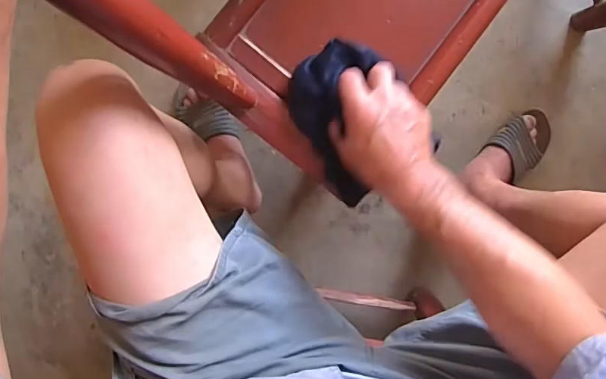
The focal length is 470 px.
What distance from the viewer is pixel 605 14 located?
644 millimetres

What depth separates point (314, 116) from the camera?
0.47 metres

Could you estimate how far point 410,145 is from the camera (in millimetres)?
420

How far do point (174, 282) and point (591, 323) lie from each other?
1.135 feet

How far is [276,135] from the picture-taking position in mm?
496

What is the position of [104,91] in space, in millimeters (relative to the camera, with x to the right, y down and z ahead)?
(-159, -72, 341)

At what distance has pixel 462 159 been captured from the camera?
81.0 cm

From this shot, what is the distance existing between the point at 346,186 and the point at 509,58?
19.13 inches

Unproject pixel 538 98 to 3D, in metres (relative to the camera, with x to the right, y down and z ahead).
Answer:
(0.441, -0.163, 0.785)

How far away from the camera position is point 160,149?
39.4 cm

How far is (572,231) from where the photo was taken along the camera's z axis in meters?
0.48

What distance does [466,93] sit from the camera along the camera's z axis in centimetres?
79.0

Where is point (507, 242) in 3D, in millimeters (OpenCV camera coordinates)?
(169, 48, 364)

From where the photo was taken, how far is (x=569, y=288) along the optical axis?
325 millimetres

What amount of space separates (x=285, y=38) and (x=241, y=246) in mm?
226
